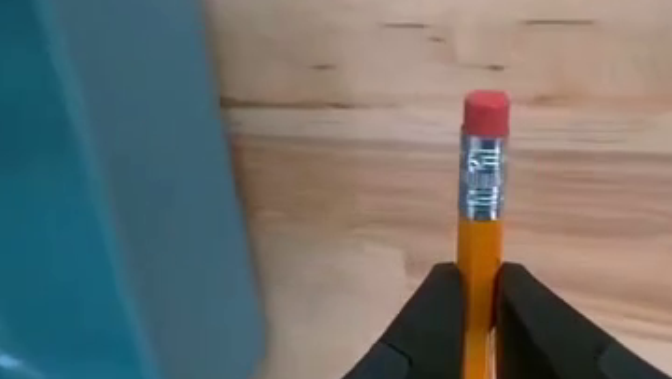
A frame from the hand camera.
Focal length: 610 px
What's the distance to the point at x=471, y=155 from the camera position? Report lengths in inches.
approx. 3.7 in
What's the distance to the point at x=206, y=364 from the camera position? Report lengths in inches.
approx. 7.5 in
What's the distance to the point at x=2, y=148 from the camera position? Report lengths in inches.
approx. 10.4 in
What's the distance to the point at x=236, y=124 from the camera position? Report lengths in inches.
approx. 8.7 in
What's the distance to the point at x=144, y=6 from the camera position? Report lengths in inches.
approx. 6.6 in
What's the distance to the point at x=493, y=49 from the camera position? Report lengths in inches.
approx. 7.0 in
